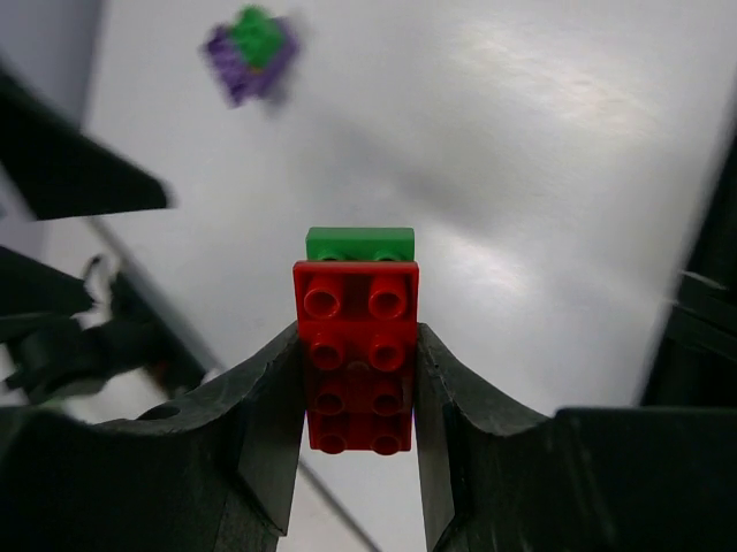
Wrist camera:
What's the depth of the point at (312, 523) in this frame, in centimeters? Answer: Approx. 43.1 cm
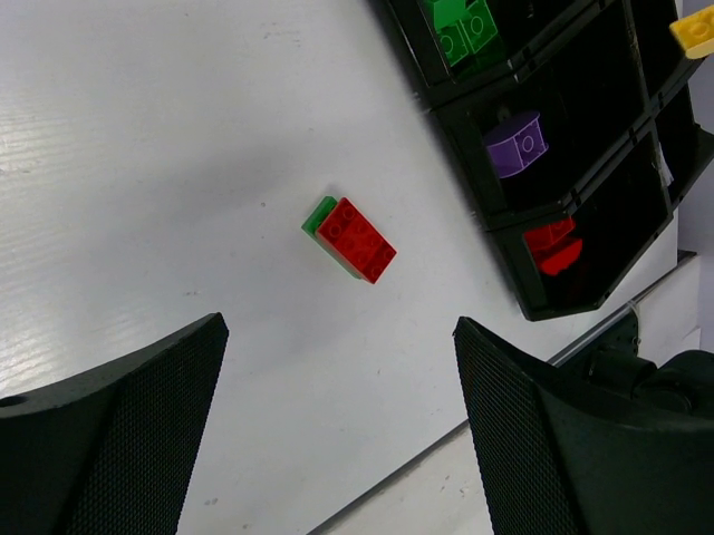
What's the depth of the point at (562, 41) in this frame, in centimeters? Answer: Approx. 31.6 cm
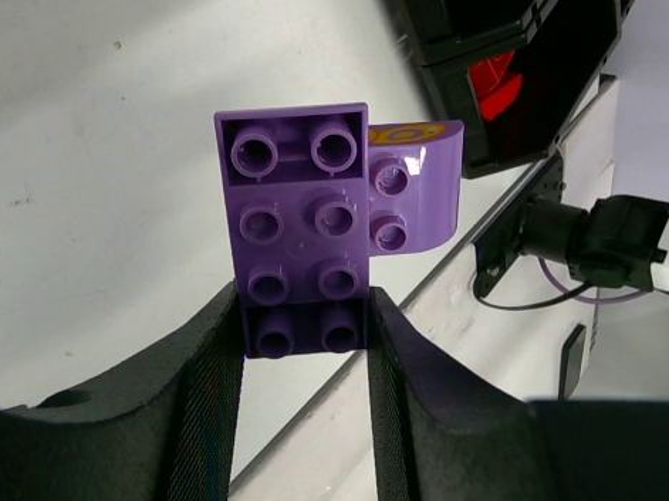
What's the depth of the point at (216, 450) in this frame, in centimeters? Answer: Approx. 10.8 cm
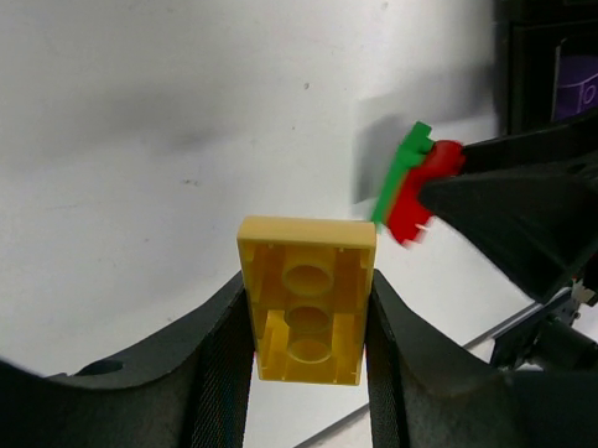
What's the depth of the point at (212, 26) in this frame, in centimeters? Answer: Approx. 21.0 cm
